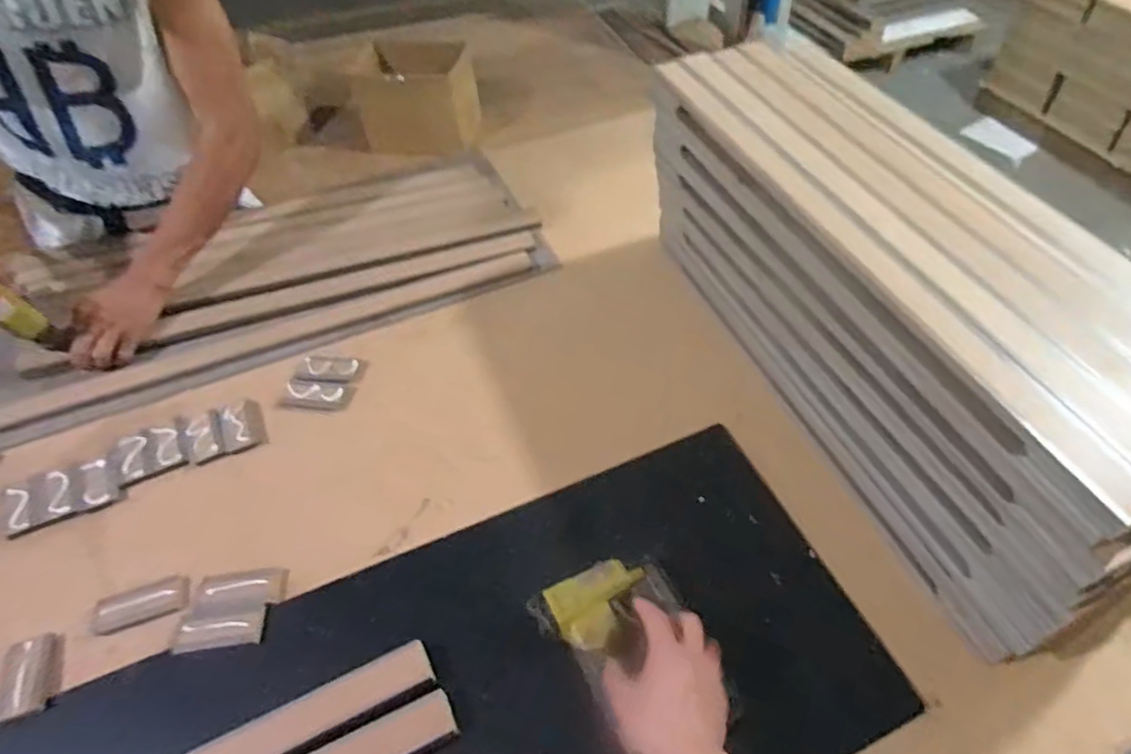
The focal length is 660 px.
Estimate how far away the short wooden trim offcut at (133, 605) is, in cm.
66.6
